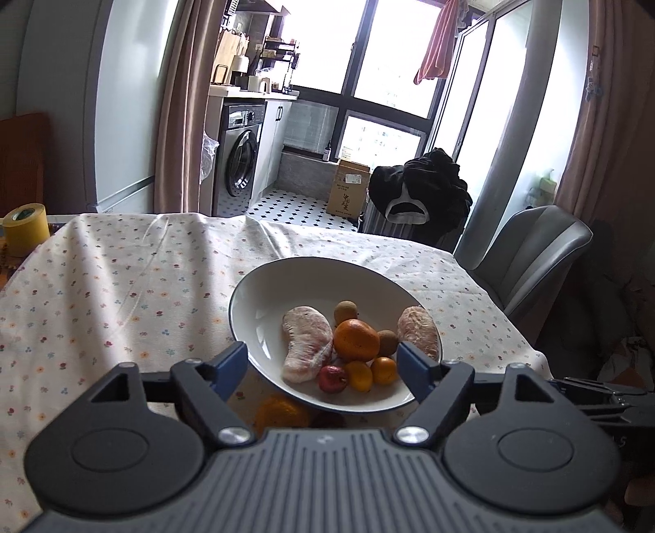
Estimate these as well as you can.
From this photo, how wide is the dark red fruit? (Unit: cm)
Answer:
About 2.6 centimeters
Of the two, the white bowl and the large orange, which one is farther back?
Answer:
The white bowl
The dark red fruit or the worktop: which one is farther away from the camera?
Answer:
The worktop
